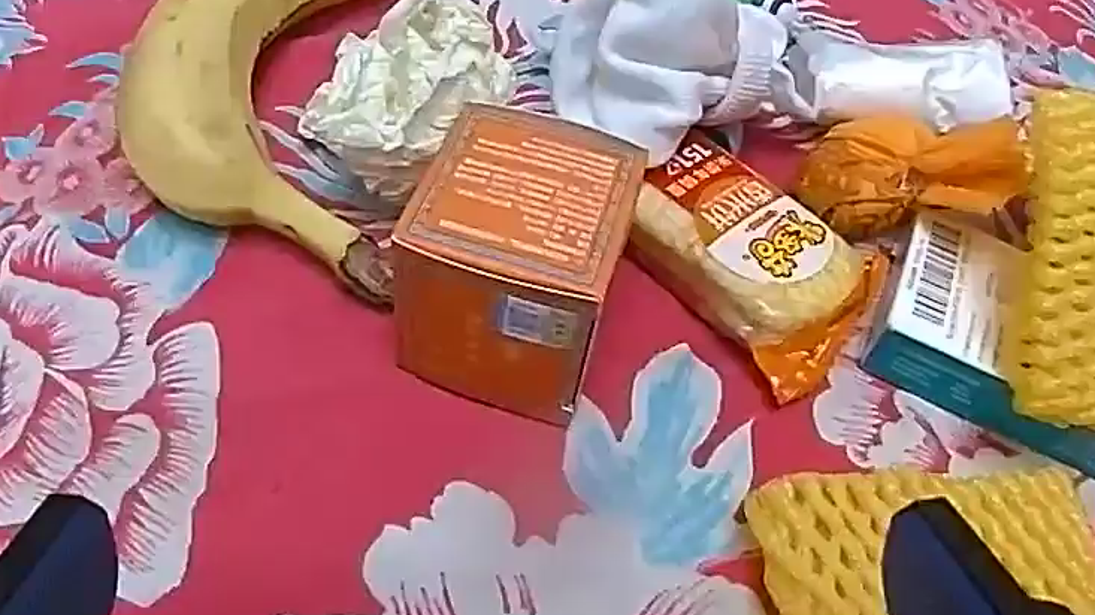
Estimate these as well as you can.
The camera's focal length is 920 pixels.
To bring the banana into the middle of the view after focusing on the crumpled tissue, should I tell the operator to pan right or left? Return JSON.
Answer:
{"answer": "left"}
If a person has spotted the crumpled tissue, is looking leftward in the picture the right advice for finding the orange wad? Return JSON.
Answer:
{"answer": "no"}
Is the banana's pixel x-coordinate greater than half the image width? Return JSON.
Answer:
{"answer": "no"}
Which image direction, right or left, takes a centred tool away from the orange wad? Return JSON.
Answer:
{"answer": "left"}
Would panning the wrist camera slightly left bring the teal box at (964, 358) nearer the image centre? Return JSON.
Answer:
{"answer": "no"}
Tearing strips off a print of this image starting at its top, which of the banana or the snack wrapper is torn away first? Return JSON.
Answer:
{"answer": "the banana"}
